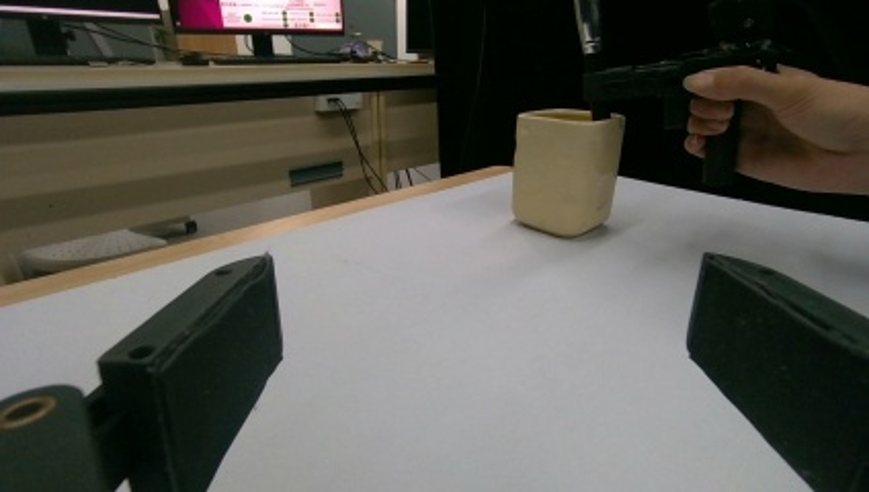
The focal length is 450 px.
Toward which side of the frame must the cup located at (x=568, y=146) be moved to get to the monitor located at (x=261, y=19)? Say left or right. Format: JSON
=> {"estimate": "left"}
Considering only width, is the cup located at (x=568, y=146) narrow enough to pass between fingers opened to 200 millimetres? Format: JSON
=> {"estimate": true}
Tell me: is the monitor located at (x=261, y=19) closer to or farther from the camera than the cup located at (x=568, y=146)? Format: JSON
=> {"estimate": "farther"}
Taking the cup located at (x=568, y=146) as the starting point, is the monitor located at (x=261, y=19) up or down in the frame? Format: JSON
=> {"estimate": "up"}
